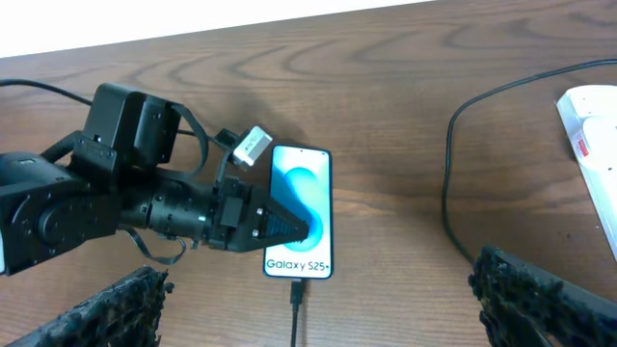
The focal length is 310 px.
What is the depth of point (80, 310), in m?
0.07
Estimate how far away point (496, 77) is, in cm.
41.5
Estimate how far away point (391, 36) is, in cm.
48.3
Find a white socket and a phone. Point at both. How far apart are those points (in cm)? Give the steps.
White socket: at (589, 115), depth ≈ 33.5 cm
Phone: at (308, 188), depth ≈ 38.5 cm
Offset in the image plane ≈ 31.4 cm
Depth offset = 38.5 - 33.5 = 5.0 cm
Straight-line distance = sqrt(offset in the image plane^2 + depth offset^2) = sqrt(31.4^2 + 5.0^2) = 31.8 cm
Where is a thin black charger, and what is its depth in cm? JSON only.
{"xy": [296, 295], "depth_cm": 33.8}
